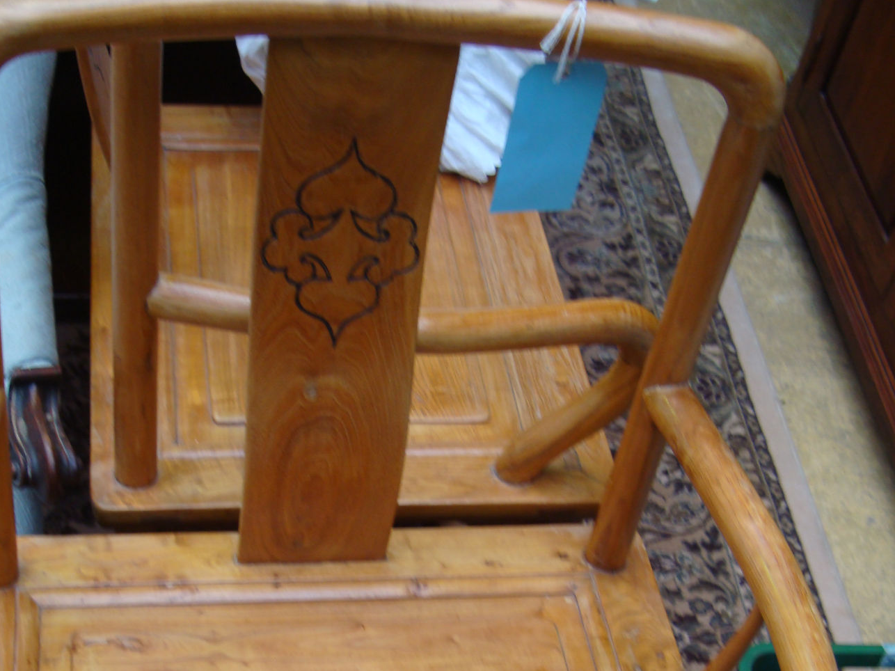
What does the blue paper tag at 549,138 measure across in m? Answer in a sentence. Edge to edge, the blue paper tag at 549,138 spans 0.06 metres.
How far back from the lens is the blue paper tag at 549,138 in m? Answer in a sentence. The blue paper tag at 549,138 lies at roughly 1.34 metres from the camera.
